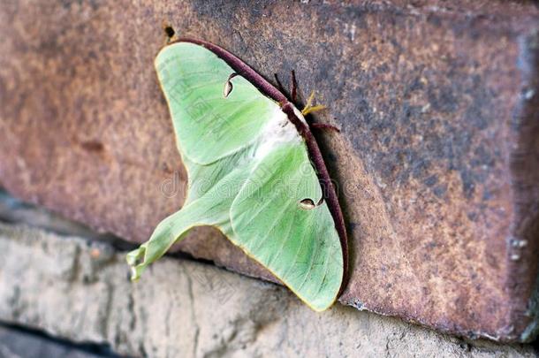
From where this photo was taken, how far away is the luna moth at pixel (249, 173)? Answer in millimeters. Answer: It's roughly 317 millimeters from the lens.
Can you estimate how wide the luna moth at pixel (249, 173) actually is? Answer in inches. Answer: Close to 3.8 inches.
